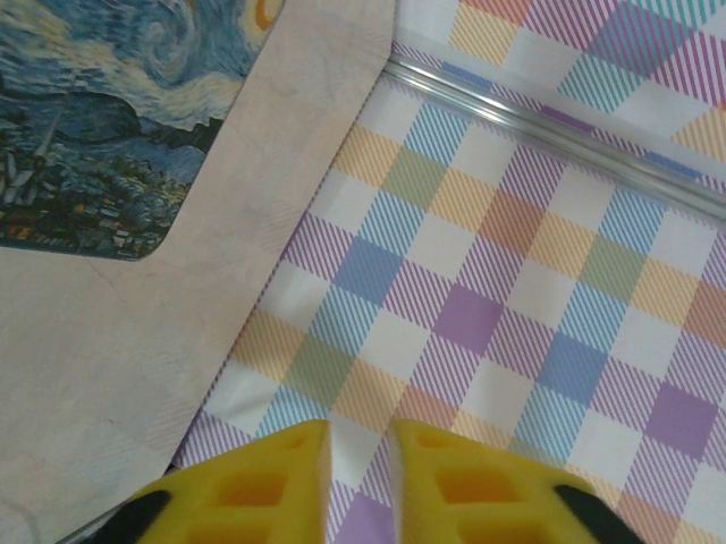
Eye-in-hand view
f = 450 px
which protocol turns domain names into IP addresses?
DNS
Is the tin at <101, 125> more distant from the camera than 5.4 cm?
yep
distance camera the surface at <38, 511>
33.0 cm
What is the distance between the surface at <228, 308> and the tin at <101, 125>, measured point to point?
42.8 cm
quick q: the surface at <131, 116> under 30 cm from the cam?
yep
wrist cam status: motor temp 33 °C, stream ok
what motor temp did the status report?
It reported a motor temp of 33 °C.
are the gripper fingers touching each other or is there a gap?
There's a gap between the two fingers.
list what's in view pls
A flat item with a swirly painted night scene, a pale beige sheet or panel around it, a shiny metallic strip, a multicolored checked cloth or covering, and yellow gripper fingers.
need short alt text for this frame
Gripper above a colorful checked surface
